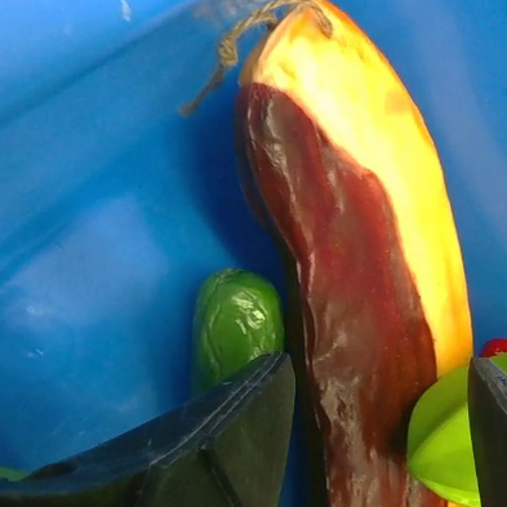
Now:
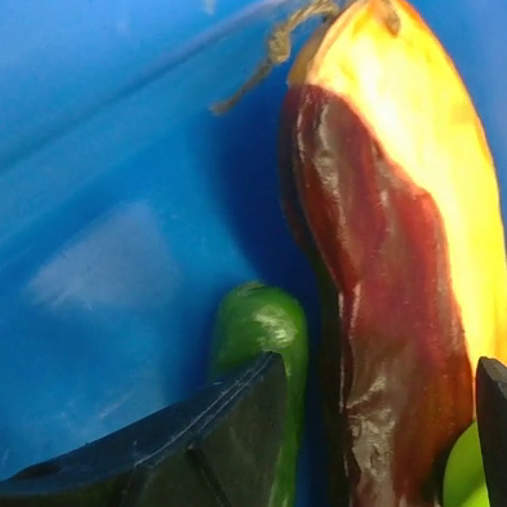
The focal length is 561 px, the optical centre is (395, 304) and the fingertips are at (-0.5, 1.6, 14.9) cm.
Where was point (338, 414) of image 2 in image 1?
[306, 371]
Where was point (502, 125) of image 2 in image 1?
[440, 110]
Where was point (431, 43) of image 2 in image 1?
[363, 42]
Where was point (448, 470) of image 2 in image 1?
[412, 419]
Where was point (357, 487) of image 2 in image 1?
[329, 437]
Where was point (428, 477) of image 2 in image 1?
[397, 430]
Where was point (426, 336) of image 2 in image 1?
[383, 301]
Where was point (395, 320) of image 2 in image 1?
[351, 286]
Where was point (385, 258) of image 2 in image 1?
[336, 231]
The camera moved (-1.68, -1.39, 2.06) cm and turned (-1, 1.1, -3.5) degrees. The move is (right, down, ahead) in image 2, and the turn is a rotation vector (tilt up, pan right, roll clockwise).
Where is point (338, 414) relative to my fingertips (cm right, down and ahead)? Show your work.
In image 1: (306, 371)
Lens distortion: small
With the camera's turn undone = (306, 371) rotated by (1, -1.1, 3.5) degrees = (291, 355)
Disparity in y = 355 - 414 = -59 px
Pixels from centre = 355 - 304 = 51 px
Depth = (focal length · move down - pixels from centre · move ahead) / disparity = (561 · (-1.39) - 51 · 2.06) / (-59) = (-779.79 - 105.06) / (-59) = -884.85 / (-59) = 15.0 cm
Right of the camera = (x - centre x) · depth / focal length = (338 - 395) · 15.0 / 561 = -1.5 cm
Down from the camera = (y - centre y) · depth / focal length = (414 - 304) · 15.0 / 561 = 2.9 cm
Offset = (right, down, depth) - fingertips = (-1.5, 2.9, 15.0) - (-0.5, 1.6, 14.9) = (-1.0, 1.3, 0.1) cm
Between the fingers? yes
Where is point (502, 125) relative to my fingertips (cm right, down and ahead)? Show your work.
In image 1: (440, 110)
Lens distortion: small
With the camera's turn undone = (440, 110) rotated by (1, -1.1, 3.5) degrees = (442, 102)
Disparity in x = 442 - 502 = -60 px
Pixels from centre = 442 - 395 = 47 px
Depth = (focal length · move right - pixels from centre · move ahead) / disparity = (561 · (-1.68) - 47 · 2.06) / (-60) = (-942.48 - 96.82) / (-60) = -1039.3 / (-60) = 17.3 cm
Right of the camera = (x - centre x) · depth / focal length = (502 - 395) · 17.3 / 561 = 3.3 cm
Down from the camera = (y - centre y) · depth / focal length = (125 - 304) · 17.3 / 561 = -5.5 cm
Offset = (right, down, depth) - fingertips = (3.3, -5.5, 17.3) - (-0.5, 1.6, 14.9) = (3.8, -7.1, 2.4) cm
Between the fingers? no
